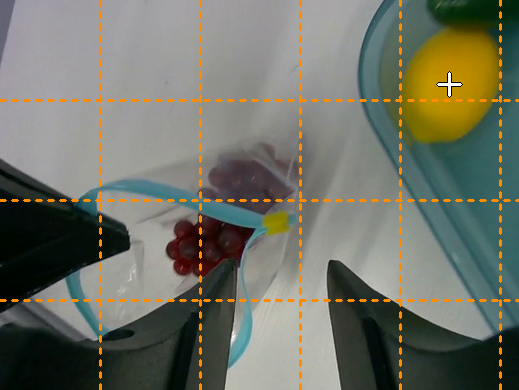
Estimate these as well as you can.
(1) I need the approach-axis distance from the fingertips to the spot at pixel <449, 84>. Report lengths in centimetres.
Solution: 15.1
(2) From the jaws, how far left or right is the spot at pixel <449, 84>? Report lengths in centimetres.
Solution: right 11.8
